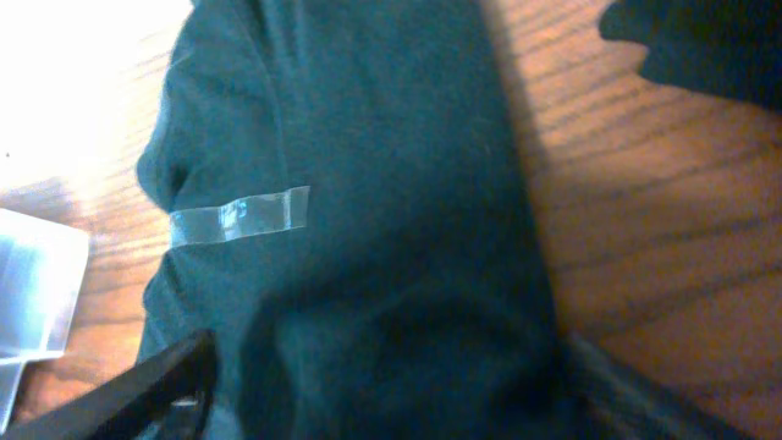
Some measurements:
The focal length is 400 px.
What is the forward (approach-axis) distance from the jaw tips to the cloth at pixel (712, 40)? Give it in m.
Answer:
approximately 0.022 meters
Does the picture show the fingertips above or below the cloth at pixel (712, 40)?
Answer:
below
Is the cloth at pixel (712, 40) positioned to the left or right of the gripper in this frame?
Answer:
right
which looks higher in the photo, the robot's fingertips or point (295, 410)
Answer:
the robot's fingertips
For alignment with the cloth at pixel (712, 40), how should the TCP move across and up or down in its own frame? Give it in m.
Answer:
right: 0.071 meters; up: 0.071 meters
